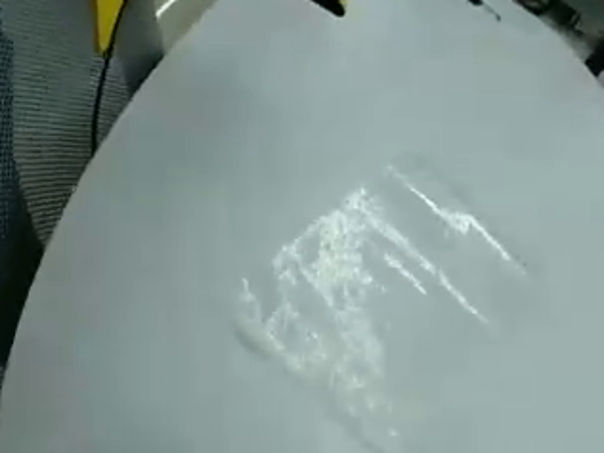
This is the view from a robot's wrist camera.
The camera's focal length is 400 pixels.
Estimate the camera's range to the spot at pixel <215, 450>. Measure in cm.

17.3 cm

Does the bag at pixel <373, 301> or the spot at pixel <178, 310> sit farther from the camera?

the bag at pixel <373, 301>

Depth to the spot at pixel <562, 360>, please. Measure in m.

0.278 m

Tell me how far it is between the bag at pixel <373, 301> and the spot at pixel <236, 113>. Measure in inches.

7.1 in

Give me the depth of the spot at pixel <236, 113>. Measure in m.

0.313 m

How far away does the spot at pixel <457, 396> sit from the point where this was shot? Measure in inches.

9.0 in

